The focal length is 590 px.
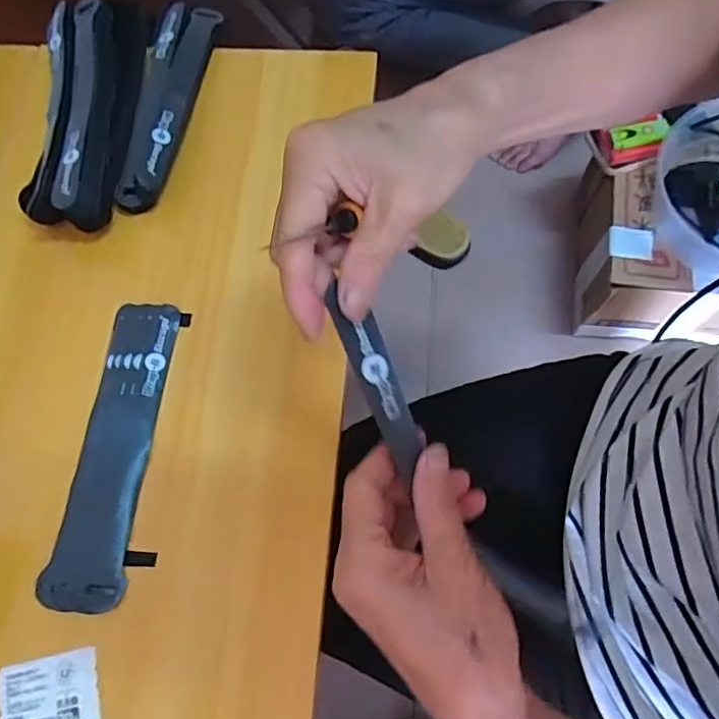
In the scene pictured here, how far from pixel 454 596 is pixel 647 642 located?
0.197 m

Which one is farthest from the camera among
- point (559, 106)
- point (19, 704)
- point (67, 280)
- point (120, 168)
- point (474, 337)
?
point (474, 337)

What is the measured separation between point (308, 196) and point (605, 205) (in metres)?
0.798

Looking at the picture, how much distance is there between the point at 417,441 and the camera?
283mm

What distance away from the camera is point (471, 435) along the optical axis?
531 millimetres

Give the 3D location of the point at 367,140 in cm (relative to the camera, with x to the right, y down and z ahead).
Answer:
(0.3, -8.8, 23.6)

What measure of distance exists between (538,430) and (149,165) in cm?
38.2

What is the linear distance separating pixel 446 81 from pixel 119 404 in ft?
0.942

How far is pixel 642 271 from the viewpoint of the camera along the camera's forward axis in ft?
2.523

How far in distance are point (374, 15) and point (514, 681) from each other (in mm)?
836

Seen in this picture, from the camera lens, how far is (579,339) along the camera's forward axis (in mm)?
931

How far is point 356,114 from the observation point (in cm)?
24.3

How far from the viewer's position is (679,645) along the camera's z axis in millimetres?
342

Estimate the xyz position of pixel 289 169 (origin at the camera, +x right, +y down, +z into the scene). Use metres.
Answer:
(-0.028, -0.078, 0.240)

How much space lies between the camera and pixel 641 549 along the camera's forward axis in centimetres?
36.1

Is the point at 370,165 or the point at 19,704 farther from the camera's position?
the point at 19,704

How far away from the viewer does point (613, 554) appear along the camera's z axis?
37.9cm

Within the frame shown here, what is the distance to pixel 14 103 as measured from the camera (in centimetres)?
55.0

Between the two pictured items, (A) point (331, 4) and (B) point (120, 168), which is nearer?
(B) point (120, 168)

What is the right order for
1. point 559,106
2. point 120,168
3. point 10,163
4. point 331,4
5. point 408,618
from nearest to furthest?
point 408,618 < point 559,106 < point 120,168 < point 10,163 < point 331,4

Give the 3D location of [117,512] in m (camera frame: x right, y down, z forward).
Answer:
(-0.154, 0.098, 0.376)

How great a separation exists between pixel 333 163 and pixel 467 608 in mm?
184

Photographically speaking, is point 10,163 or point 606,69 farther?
point 10,163
